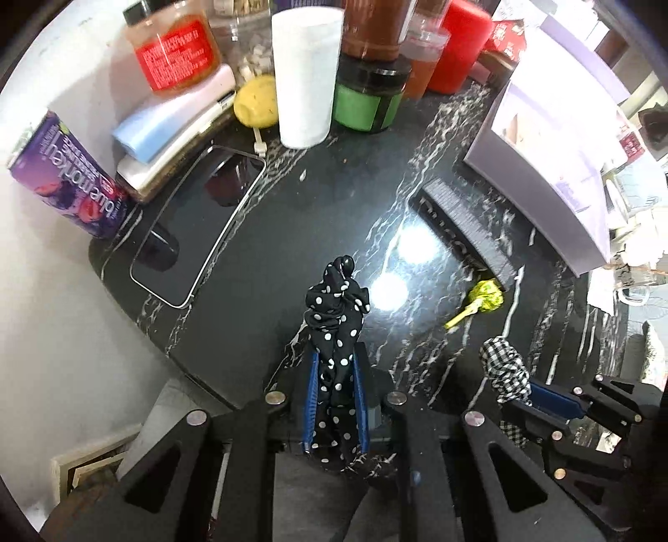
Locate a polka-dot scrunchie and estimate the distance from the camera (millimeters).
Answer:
[336,309], 109 millimeters

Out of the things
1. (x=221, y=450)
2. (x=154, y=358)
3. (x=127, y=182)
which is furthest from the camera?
(x=154, y=358)

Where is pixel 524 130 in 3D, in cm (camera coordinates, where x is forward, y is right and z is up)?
(21.5, 24.6, 19.5)

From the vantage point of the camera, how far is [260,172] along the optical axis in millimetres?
199

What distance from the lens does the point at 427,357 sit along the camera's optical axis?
18.2cm

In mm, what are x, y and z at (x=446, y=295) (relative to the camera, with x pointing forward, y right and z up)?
(195, 93, -11)

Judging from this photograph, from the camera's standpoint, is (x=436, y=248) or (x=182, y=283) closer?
(x=182, y=283)

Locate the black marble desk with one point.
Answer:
[259,250]

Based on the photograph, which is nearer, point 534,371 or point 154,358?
point 534,371

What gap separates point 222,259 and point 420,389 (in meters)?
0.18

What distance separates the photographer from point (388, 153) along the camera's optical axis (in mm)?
224

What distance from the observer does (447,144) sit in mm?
238

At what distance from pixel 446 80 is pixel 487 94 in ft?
0.46

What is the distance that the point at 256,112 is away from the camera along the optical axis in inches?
7.27

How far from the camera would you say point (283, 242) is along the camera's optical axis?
192 mm

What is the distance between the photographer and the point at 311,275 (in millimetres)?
188

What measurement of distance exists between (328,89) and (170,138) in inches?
5.50

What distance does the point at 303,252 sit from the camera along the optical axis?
0.630ft

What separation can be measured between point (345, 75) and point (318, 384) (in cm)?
22.9
